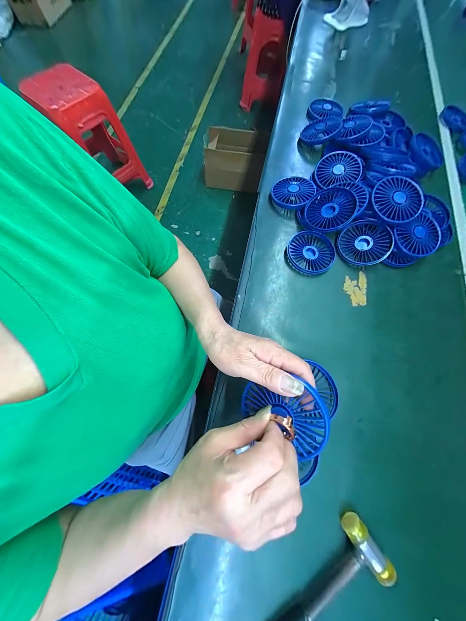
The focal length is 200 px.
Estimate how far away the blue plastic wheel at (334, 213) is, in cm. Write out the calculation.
Opposite edges: (304, 208), (357, 208)
Physical size ≈ 10.1 cm
Size in pixels = 357 - 304 = 53 px
Distance = focal length × physical size / size in pixels = 200 × 10.1 / 53 = 38.1 cm
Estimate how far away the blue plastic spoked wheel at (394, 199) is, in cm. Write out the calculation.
Opposite edges: (371, 199), (424, 199)
Physical size ≈ 9.4 cm
Size in pixels = 424 - 371 = 53 px
Distance = focal length × physical size / size in pixels = 200 × 9.4 / 53 = 35.5 cm
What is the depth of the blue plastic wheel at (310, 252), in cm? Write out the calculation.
Opposite edges: (285, 252), (335, 252)
Physical size ≈ 9.4 cm
Size in pixels = 335 - 285 = 50 px
Distance = focal length × physical size / size in pixels = 200 × 9.4 / 50 = 37.6 cm
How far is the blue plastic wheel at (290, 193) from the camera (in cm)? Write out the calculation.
Opposite edges: (270, 192), (315, 192)
Physical size ≈ 9.4 cm
Size in pixels = 315 - 270 = 45 px
Distance = focal length × physical size / size in pixels = 200 × 9.4 / 45 = 41.8 cm
